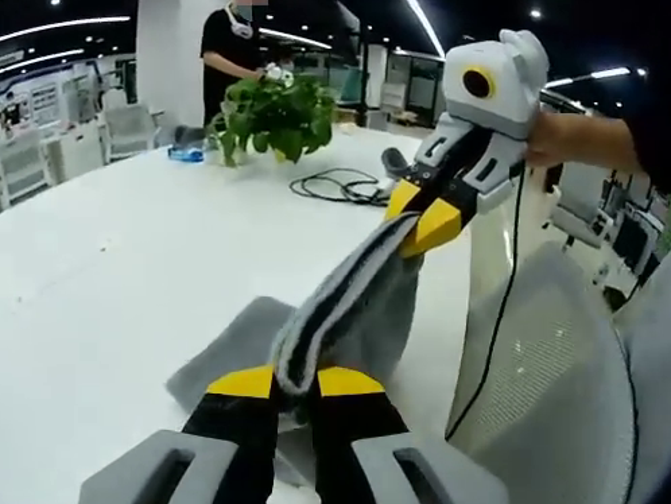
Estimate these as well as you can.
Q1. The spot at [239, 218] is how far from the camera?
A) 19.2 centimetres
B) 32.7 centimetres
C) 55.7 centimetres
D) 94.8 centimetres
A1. C)

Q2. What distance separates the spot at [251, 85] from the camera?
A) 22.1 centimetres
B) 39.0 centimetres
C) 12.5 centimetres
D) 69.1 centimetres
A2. D)

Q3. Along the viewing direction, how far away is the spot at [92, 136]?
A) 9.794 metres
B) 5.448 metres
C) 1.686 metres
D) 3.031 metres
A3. C)

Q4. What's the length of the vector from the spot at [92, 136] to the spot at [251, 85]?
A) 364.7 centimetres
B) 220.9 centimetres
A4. B)

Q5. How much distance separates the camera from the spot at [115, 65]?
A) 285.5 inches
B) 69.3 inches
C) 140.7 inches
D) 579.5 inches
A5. C)

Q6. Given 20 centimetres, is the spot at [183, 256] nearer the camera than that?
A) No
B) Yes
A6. A)

